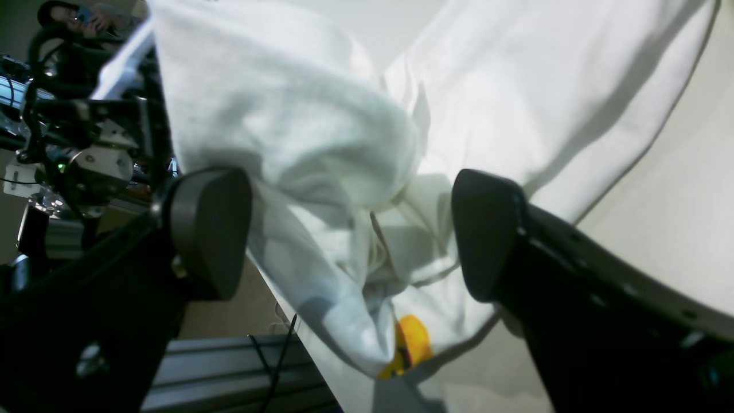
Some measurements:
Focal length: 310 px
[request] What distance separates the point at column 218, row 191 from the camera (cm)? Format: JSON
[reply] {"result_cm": 7.7}
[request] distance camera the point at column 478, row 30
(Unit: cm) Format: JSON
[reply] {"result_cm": 16.2}
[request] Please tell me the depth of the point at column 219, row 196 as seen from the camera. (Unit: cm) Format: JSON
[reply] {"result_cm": 7.7}
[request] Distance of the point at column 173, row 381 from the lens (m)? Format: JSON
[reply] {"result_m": 0.220}
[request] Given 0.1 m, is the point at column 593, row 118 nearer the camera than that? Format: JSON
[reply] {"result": false}
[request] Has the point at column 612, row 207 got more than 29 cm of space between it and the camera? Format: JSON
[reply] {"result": false}
